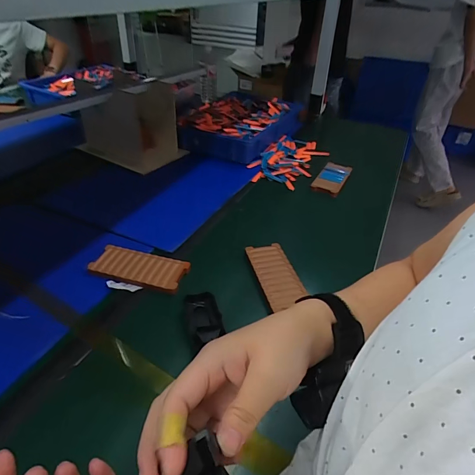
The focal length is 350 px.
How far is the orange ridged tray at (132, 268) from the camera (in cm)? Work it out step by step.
Edges: (90, 262), (179, 282)
Physical size ≈ 16.9 cm
Size in pixels = sqrt((179 - 90)^2 + (282 - 262)^2) = 91 px
Depth = focal length * physical size / size in pixels = 350 * 16.9 / 91 = 65.0 cm
